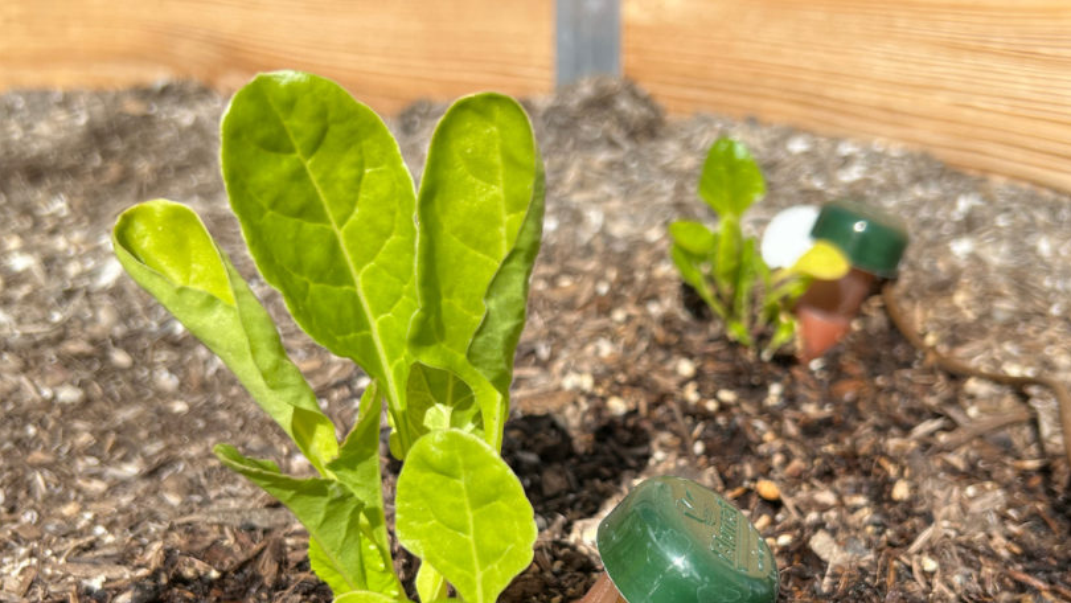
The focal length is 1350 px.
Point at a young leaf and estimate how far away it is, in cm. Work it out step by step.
Location: (325, 217)
Opposite edges: (269, 74), (407, 439)
Size in the image = √((407 - 269)² + (439 - 74)²) = 390 px
True size ≈ 7.7 cm
Depth = focal length × true size / size in the image = 1350 × 7.7 / 390 = 26.7 cm
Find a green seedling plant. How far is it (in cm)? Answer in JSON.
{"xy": [411, 360], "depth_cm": 28.0}
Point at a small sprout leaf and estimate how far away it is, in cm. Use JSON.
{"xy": [466, 513], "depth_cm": 26.1}
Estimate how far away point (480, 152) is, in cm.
26.1
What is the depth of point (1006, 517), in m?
0.389
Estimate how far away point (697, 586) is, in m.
0.279
